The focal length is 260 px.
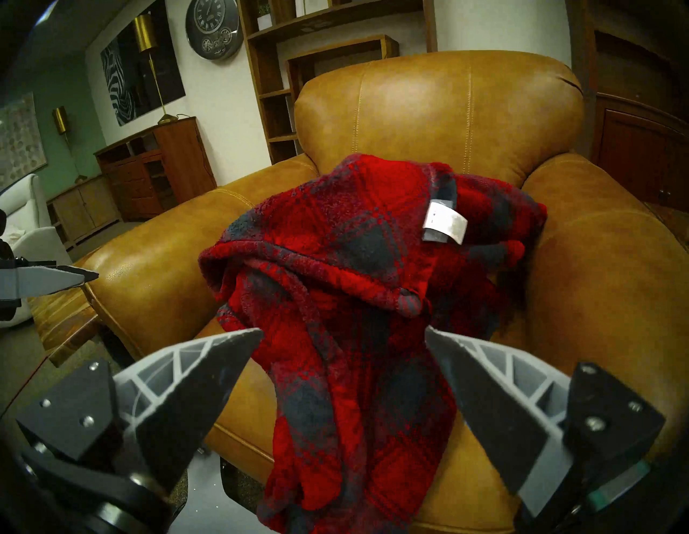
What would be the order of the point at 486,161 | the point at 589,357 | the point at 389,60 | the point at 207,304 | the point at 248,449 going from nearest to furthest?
the point at 589,357 → the point at 248,449 → the point at 207,304 → the point at 486,161 → the point at 389,60

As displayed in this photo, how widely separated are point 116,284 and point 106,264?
0.04m

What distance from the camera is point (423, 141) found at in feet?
1.97

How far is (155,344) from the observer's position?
15.73 inches

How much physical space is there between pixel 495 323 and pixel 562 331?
0.358 feet

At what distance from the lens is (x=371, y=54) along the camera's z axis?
139.5 centimetres

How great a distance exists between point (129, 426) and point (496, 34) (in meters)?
1.86

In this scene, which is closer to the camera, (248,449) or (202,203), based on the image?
(248,449)

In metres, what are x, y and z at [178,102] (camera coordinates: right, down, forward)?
(-1.497, -1.472, 2.147)

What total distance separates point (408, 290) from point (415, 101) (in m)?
0.57

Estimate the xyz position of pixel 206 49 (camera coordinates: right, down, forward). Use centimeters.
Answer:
(-102.2, -162.1, 169.6)

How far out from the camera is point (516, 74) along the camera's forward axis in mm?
510

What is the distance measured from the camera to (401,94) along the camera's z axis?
0.62 meters

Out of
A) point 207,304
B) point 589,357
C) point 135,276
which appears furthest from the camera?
point 207,304

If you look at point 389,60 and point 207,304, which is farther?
point 389,60

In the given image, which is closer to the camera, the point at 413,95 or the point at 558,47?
the point at 413,95

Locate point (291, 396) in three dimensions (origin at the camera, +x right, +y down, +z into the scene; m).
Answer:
(-0.040, 0.108, 0.204)

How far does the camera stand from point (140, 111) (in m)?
2.30

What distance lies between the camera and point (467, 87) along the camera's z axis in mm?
549

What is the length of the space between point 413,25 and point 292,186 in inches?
53.94

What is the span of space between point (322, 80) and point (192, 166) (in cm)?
200.4

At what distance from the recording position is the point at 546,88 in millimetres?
492

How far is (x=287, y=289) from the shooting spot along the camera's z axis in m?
0.23
